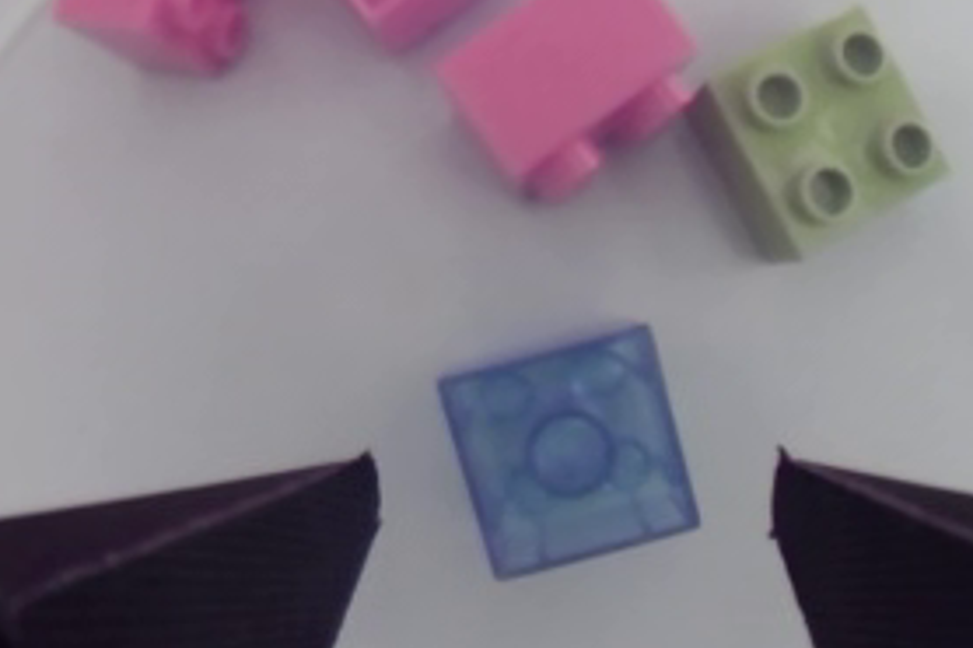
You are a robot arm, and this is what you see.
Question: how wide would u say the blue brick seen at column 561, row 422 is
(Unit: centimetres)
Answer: about 3.1 centimeters

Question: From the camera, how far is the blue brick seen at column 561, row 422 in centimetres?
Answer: about 11.3 centimeters

